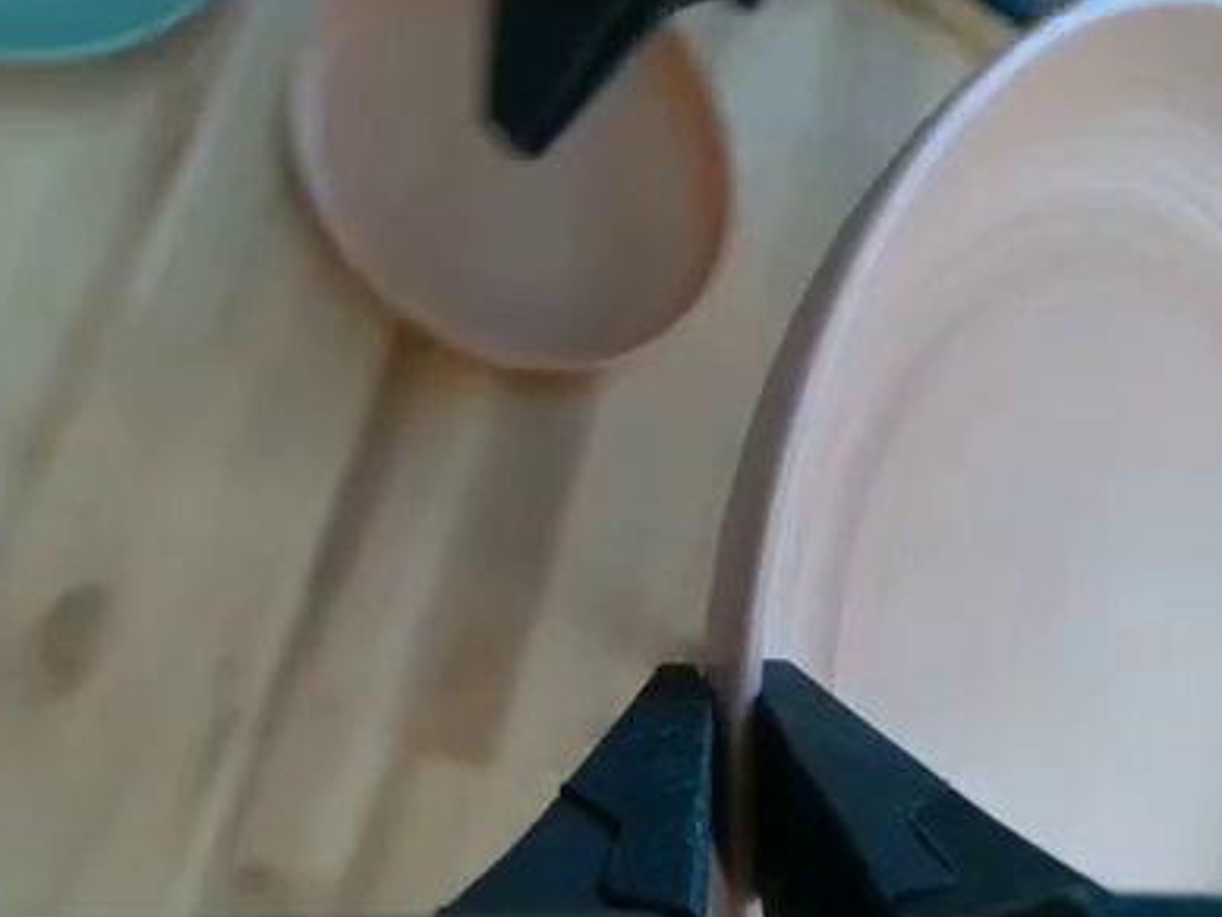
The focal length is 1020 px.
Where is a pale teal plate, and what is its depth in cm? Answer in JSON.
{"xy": [4, 14], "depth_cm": 34.0}
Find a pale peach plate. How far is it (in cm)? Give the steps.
Location: (543, 259)
Edges: (295, 95), (719, 246)
Span in pixels = √((719 - 295)² + (246 - 95)²) = 450 px
True span ≈ 18.2 cm
Depth = focal length × true span / span in pixels = 1020 × 18.2 / 450 = 41.3 cm
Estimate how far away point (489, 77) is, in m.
0.226
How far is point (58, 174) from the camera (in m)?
0.346
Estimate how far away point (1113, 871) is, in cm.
16.5
